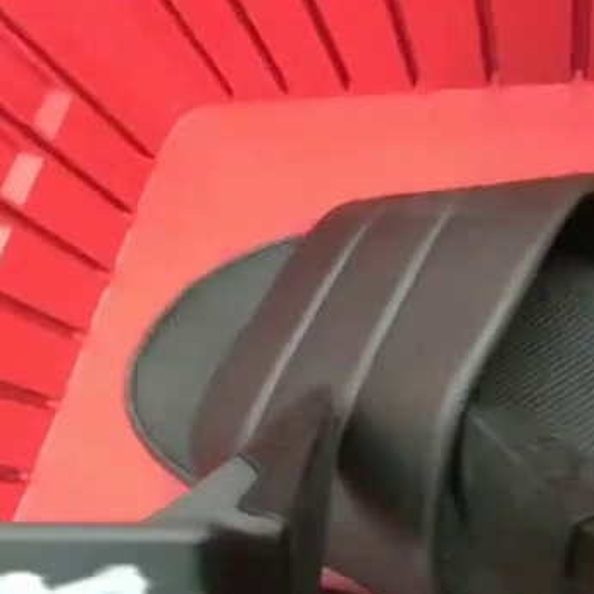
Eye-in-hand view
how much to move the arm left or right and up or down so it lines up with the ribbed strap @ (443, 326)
1.1 cm to the right; 1.4 cm up.
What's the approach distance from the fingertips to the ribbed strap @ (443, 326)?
0.6 cm.
